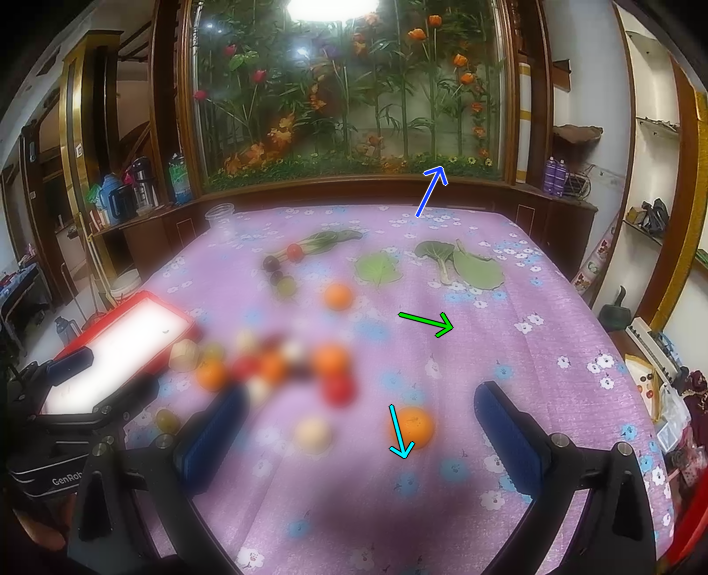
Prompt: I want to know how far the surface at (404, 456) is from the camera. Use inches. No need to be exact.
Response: 8 in.

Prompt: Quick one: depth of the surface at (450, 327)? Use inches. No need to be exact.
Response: 13 in.

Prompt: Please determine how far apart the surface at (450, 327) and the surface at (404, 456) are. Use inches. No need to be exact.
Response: 7 in.

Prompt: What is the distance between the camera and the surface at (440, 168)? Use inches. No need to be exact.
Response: 50 in.

